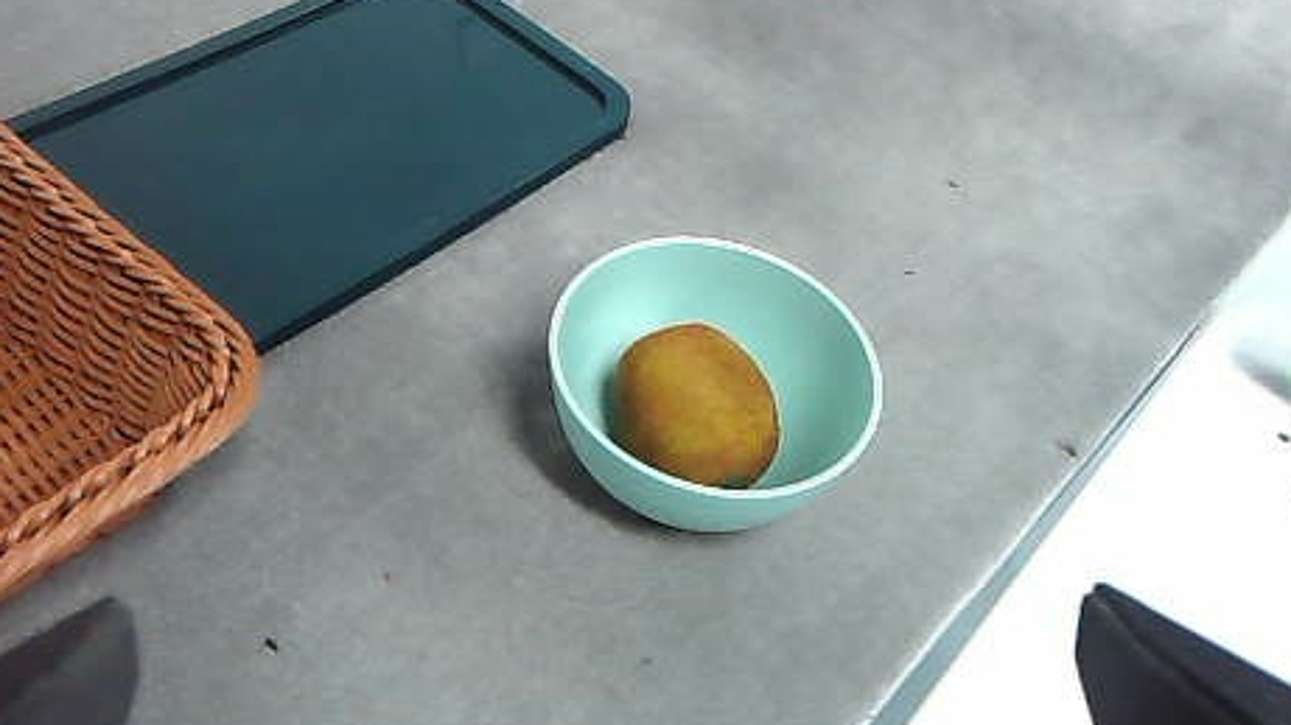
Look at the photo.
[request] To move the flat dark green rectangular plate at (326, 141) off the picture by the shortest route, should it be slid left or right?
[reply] left
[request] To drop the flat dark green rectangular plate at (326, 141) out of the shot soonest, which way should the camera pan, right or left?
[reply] right
